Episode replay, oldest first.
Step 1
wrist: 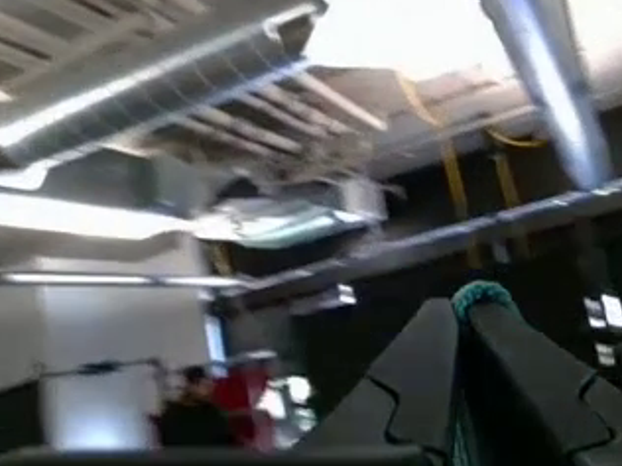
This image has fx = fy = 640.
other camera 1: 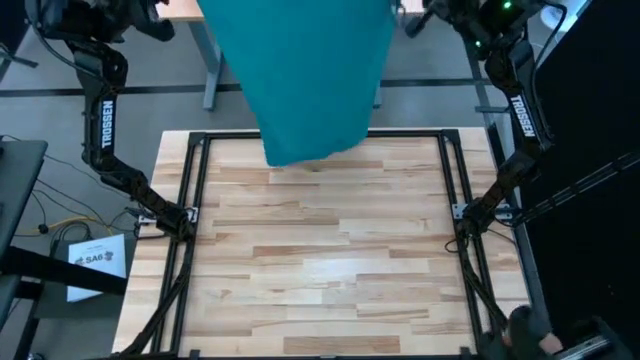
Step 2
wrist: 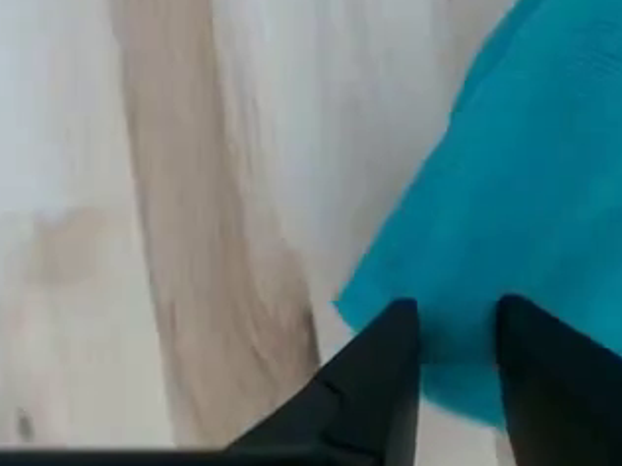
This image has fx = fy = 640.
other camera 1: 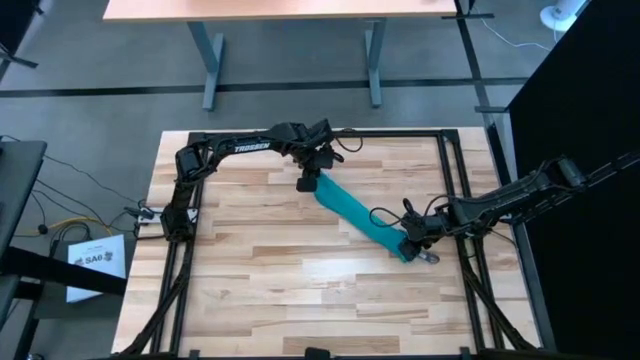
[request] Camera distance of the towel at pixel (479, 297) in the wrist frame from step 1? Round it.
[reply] Close to 0.1 metres.
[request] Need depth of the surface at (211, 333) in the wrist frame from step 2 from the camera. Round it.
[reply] It's 0.2 metres away.
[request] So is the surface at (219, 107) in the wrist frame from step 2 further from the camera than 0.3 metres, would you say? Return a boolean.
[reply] False
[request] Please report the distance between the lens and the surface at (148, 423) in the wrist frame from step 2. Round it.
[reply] Looks like 0.2 metres.
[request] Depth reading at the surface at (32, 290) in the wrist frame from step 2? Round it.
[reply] The depth is 0.2 metres.
